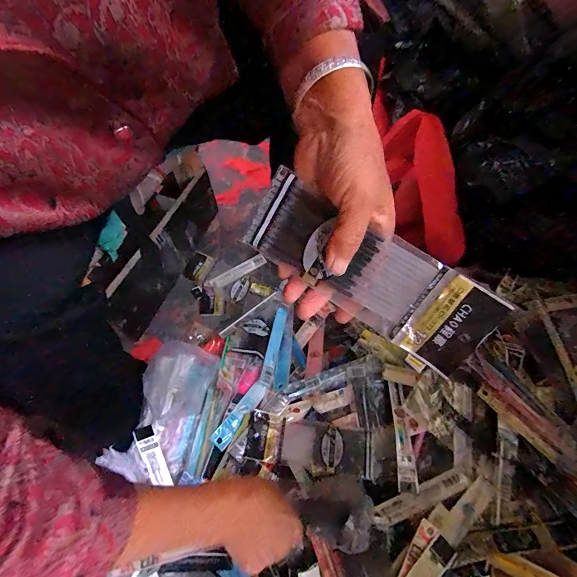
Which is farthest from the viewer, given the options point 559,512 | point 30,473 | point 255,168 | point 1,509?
point 255,168

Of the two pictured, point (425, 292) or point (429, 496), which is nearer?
point (425, 292)

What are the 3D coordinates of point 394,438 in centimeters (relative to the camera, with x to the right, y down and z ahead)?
(15.2, 21.5, 45.9)

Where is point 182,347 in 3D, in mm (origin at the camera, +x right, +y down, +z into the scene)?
(-150, 84, 455)

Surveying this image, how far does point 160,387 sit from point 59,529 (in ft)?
0.697

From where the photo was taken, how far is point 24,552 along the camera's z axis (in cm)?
19.0

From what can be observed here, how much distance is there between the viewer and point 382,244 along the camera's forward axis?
0.720 feet

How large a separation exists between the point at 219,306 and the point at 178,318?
0.258 ft

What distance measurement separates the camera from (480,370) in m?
0.456

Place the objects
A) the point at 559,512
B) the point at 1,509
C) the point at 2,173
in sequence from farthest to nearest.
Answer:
the point at 559,512
the point at 1,509
the point at 2,173

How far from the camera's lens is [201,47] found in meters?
0.227

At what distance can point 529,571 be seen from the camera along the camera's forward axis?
1.156 ft

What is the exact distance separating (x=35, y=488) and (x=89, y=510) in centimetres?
3.9

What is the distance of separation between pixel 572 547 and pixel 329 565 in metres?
0.276

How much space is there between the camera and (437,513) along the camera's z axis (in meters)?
0.394

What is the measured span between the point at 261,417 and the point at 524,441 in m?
0.352

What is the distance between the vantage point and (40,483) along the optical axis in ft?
0.692

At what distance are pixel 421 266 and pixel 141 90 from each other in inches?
8.31

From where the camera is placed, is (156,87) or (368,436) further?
(368,436)

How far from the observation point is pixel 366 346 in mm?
522

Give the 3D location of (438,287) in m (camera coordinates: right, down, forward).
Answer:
(0.100, -0.001, 0.213)

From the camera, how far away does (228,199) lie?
756mm

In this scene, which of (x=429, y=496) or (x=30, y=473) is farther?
(x=429, y=496)
